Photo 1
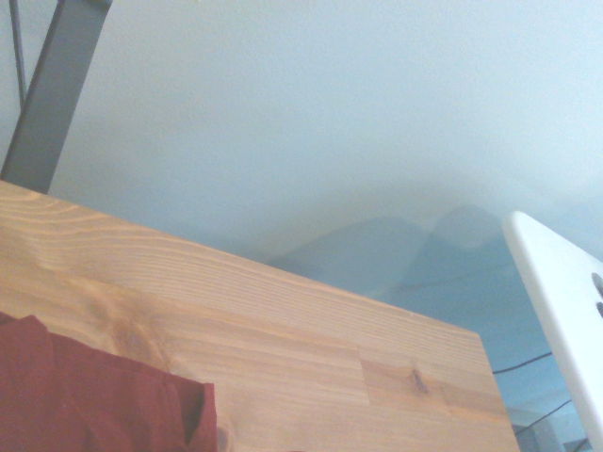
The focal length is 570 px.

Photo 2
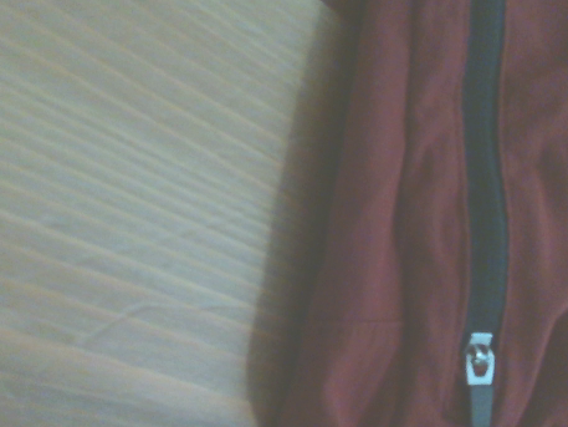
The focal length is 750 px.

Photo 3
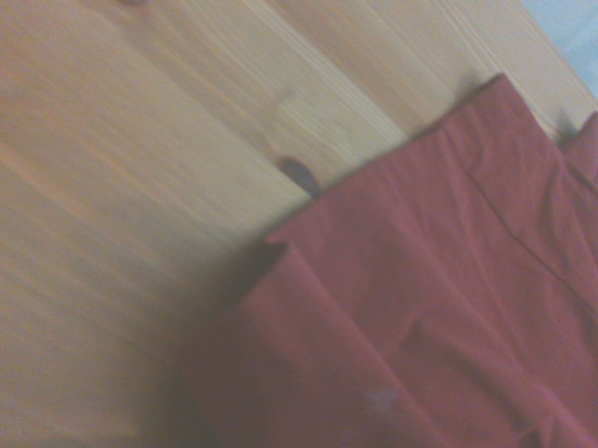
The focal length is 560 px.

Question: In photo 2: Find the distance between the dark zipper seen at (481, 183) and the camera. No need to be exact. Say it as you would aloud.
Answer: seventeen centimetres

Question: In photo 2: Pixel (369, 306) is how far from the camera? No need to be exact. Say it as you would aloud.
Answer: sixteen centimetres

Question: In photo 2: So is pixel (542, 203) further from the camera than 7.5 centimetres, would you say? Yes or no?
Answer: yes

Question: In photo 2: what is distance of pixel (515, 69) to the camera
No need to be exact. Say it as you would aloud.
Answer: eighteen centimetres

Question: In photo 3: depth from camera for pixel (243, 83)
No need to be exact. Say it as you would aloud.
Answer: nineteen centimetres

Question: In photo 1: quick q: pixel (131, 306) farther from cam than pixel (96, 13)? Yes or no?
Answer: no

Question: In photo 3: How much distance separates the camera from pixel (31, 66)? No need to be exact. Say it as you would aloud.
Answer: fourteen centimetres

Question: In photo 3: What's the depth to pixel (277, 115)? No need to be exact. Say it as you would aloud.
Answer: nineteen centimetres

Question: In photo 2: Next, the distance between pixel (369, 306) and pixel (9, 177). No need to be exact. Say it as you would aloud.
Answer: seven centimetres

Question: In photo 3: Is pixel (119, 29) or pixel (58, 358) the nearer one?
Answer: pixel (58, 358)

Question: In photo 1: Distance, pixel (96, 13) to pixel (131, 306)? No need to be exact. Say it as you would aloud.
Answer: twenty-two centimetres

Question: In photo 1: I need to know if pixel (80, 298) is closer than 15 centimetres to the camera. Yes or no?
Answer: no

